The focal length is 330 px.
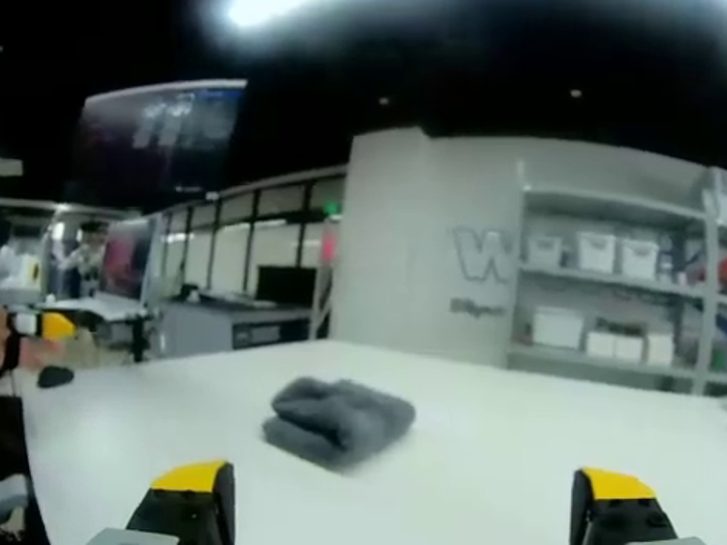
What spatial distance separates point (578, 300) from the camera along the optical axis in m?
2.285

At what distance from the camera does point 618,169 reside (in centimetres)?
217.5

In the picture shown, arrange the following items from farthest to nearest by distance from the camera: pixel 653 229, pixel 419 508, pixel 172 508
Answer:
pixel 653 229, pixel 419 508, pixel 172 508

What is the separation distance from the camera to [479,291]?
2.714 meters

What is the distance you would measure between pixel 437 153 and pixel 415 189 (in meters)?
0.463

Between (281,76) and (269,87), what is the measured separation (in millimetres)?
277

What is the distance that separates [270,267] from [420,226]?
213.0 cm

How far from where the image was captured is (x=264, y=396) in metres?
0.600

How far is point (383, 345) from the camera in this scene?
2932mm

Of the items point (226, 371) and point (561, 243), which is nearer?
point (226, 371)

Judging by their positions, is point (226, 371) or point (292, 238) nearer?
point (226, 371)

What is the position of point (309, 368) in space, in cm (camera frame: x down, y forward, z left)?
(25.9, 86.1, 15.2)

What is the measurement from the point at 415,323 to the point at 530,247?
4.145 ft

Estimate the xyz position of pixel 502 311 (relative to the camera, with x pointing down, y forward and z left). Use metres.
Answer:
(0.311, 2.603, -1.187)

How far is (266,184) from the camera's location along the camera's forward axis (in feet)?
14.954

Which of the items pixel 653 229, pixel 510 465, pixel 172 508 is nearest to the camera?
pixel 172 508

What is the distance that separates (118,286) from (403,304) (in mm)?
2429

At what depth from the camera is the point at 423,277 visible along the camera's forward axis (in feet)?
9.655

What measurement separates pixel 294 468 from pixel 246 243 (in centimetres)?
469.0

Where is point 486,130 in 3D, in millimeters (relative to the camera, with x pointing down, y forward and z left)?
(-1368, 2694, -1100)

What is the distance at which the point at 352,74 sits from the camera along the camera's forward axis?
2.768 m

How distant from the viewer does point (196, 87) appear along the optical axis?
29.08 inches

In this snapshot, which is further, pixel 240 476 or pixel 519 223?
pixel 519 223
